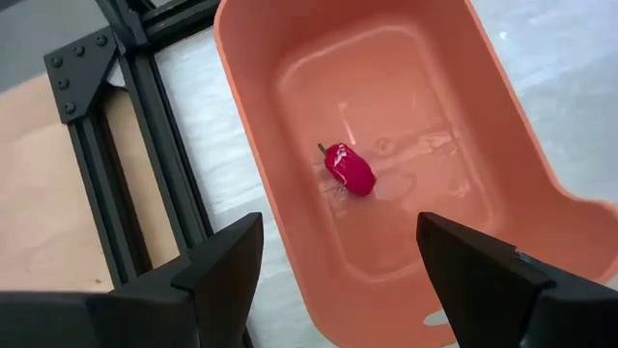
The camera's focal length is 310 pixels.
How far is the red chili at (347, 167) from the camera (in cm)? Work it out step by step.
Real size ≈ 4.1 cm
Opposite edges: (327, 149), (371, 188)
Apparent size = √((371 − 327)² + (188 − 149)²) = 59 px
Depth = focal length × real size / apparent size = 310 × 4.1 / 59 = 21.5 cm
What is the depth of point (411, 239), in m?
0.22
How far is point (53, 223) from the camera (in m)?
0.26
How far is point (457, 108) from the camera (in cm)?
21.9
